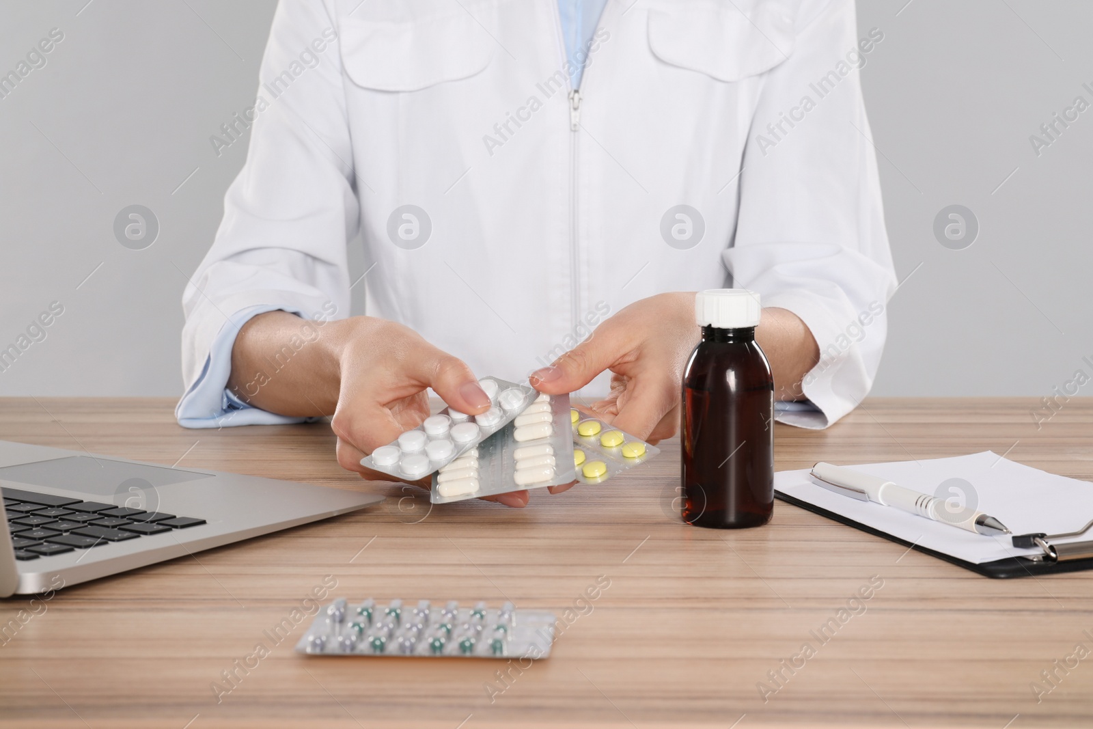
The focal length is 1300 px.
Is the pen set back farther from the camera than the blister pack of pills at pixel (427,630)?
yes

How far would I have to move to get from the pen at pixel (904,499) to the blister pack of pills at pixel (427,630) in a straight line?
about 270 mm

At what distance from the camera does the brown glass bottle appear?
about 644 mm

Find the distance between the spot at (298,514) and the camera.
about 660 mm

